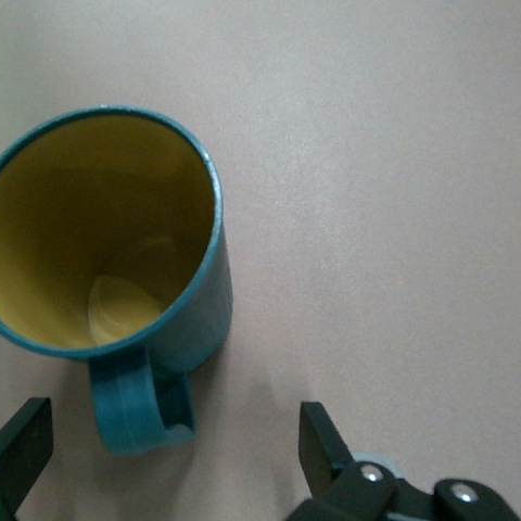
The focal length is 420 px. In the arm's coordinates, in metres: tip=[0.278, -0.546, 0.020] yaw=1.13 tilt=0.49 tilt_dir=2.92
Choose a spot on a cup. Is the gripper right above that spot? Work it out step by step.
Cup: at (94, 261)
Where the gripper would land: (176, 424)
Gap right in the picture: about -0.045 m
Gap up in the picture: about 0.078 m
Picture right, in the arm's axes = (cos(yaw), sin(yaw)) = (cos(1.13), sin(1.13)) = (0.427, 0.904)
Picture up, in the arm's axes = (-sin(yaw), cos(yaw)) = (-0.904, 0.427)
Move = gap right * picture right + gap up * picture up = -0.045 * (0.427, 0.904) + 0.078 * (-0.904, 0.427) = (-0.090, -0.007) m
Target = tip + move = (0.278, -0.546) + (-0.090, -0.007) = (0.188, -0.553) m
Distance to move = sqrt((-0.090)^2 + (-0.007)^2) = 0.090 m
Lined up (within 0.02 m)? 0.090 >= 0.02, so no
